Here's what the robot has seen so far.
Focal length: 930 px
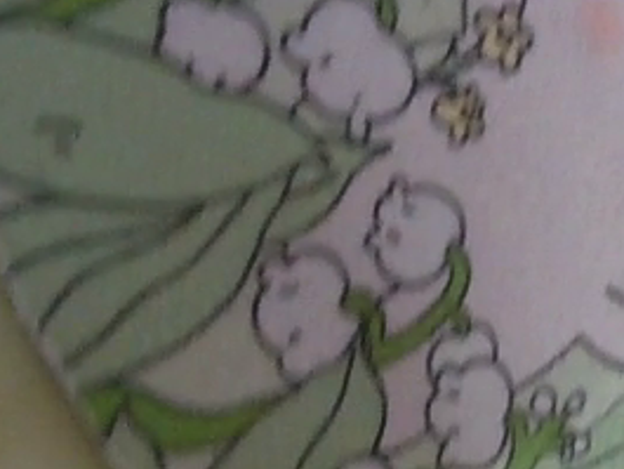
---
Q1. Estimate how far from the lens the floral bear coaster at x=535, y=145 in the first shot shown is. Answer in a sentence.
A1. The floral bear coaster at x=535, y=145 in the first shot shown sits 4.1 inches from the camera.

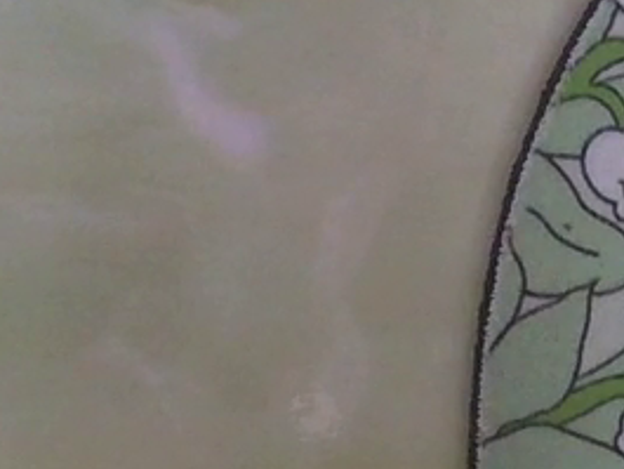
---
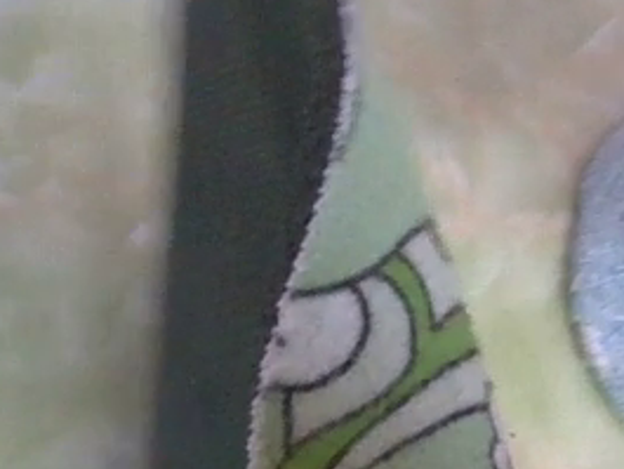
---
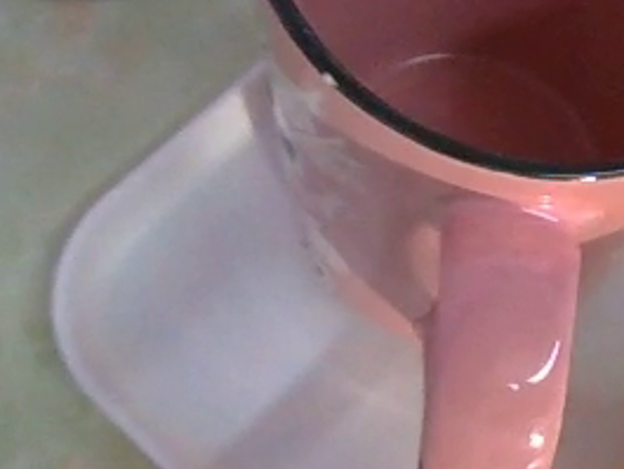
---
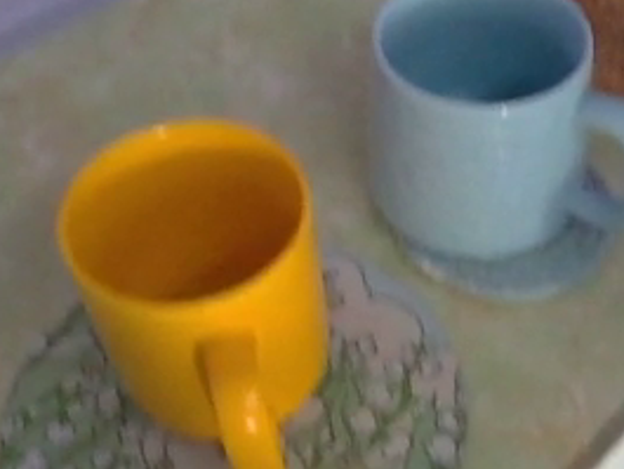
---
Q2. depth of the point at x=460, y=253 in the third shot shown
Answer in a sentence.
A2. The depth at the point at x=460, y=253 in the third shot shown is 9.2 inches.

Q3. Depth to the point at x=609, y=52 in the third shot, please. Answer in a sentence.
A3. The depth of the point at x=609, y=52 in the third shot is 10.2 inches.

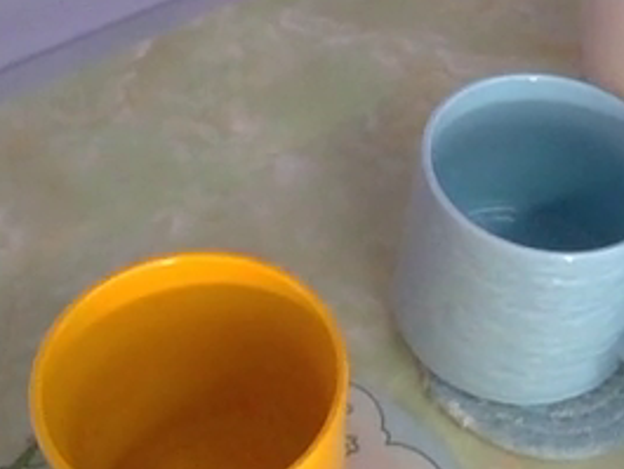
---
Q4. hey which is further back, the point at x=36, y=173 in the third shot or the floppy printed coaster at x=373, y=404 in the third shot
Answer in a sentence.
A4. Of the point at x=36, y=173 in the third shot and the floppy printed coaster at x=373, y=404 in the third shot, the one sitting further away is the point at x=36, y=173 in the third shot.

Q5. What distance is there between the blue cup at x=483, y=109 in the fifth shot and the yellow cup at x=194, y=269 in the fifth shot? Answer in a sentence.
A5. The actual distance between the blue cup at x=483, y=109 in the fifth shot and the yellow cup at x=194, y=269 in the fifth shot is close to 5.3 inches.

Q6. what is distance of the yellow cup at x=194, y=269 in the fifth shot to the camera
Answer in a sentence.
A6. The yellow cup at x=194, y=269 in the fifth shot lies at roughly 15.3 inches from the camera.

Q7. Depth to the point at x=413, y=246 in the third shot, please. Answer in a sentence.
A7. The point at x=413, y=246 in the third shot has a depth from the camera of 2.5 inches.

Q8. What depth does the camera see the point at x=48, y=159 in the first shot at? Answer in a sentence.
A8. The depth of the point at x=48, y=159 in the first shot is 3.3 inches.

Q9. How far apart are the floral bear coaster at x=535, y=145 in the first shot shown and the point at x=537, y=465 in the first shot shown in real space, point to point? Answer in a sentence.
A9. The actual distance between the floral bear coaster at x=535, y=145 in the first shot shown and the point at x=537, y=465 in the first shot shown is close to 1.5 inches.

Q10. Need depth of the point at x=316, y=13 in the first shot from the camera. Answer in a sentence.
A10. Measured from the camera, the point at x=316, y=13 in the first shot is 3.7 inches away.

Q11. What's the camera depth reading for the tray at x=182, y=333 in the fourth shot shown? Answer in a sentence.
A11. The tray at x=182, y=333 in the fourth shot shown lies at roughly 9.2 inches from the camera.

